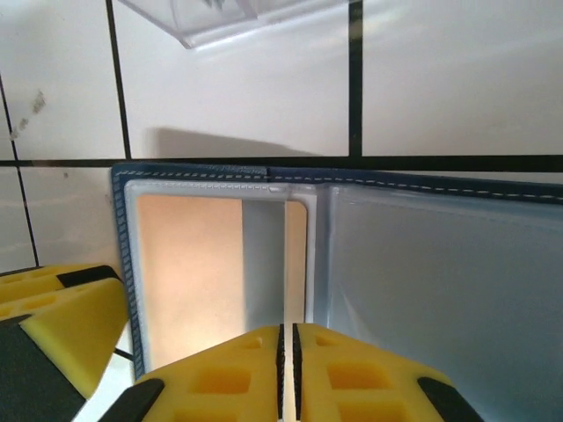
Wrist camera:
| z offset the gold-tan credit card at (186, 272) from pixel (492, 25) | 3.3 cm |
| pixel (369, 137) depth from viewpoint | 9.5 cm |
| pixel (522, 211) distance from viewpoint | 8.0 cm |
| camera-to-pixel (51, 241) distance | 19.6 cm |
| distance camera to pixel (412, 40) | 8.5 cm |
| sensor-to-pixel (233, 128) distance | 11.7 cm |
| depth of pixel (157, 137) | 13.7 cm |
